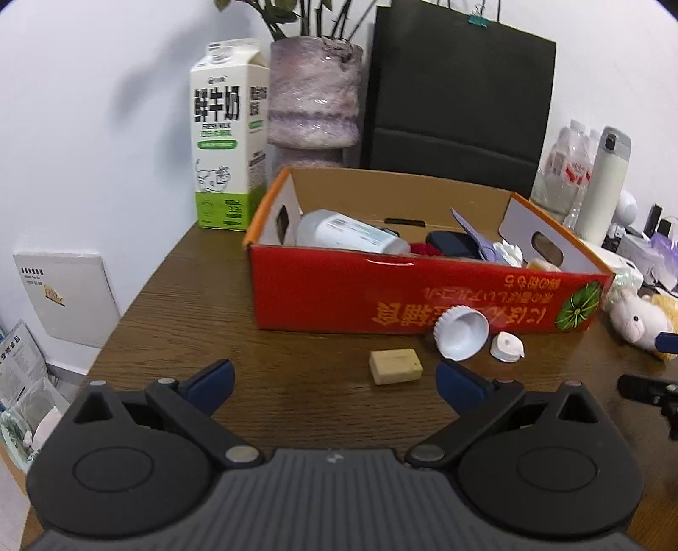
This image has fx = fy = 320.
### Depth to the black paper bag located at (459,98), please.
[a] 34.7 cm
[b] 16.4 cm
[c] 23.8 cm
a

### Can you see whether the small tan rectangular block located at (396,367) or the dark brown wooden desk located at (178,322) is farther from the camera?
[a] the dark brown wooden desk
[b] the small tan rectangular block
a

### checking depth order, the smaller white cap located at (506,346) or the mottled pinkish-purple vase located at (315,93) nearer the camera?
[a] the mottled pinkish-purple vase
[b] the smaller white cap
b

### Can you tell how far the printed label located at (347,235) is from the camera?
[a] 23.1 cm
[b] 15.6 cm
a

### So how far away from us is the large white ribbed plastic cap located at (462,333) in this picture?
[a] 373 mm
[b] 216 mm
b

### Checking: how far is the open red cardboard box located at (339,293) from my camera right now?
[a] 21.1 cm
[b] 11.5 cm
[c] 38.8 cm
a

